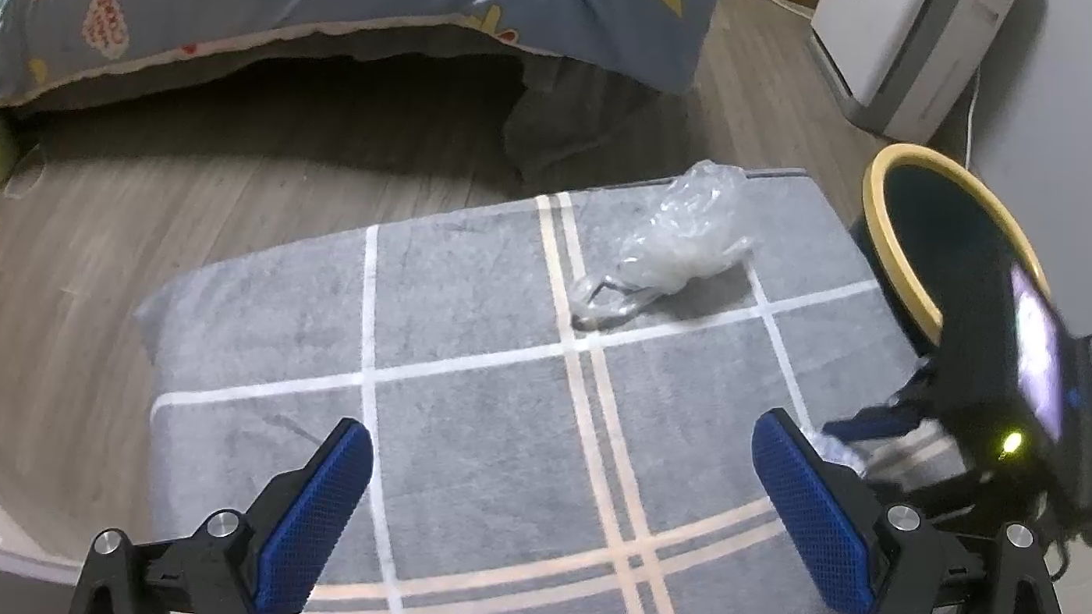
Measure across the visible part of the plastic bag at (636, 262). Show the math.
Real size: about 13.2 cm
Endpoints: (569, 303), (751, 194)
Size in pixels = sqrt((751 - 569)^2 + (303 - 194)^2) = 212 px
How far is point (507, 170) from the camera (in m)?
0.648
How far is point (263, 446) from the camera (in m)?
0.218
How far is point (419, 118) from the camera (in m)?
0.691
